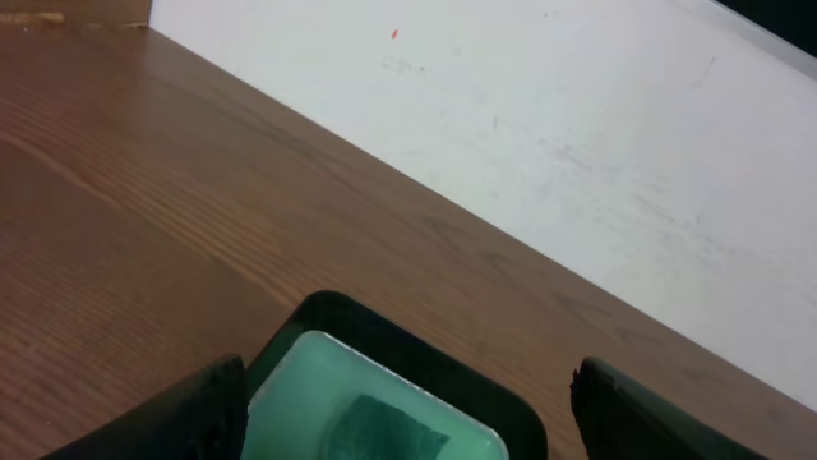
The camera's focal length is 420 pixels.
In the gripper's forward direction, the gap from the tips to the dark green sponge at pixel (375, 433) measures 108 millimeters.
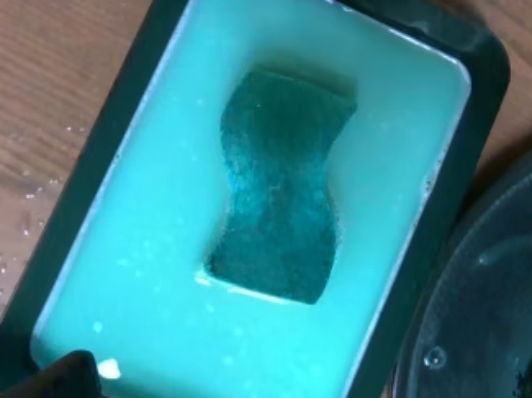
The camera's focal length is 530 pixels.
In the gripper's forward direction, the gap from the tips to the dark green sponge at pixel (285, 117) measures 200 millimeters.
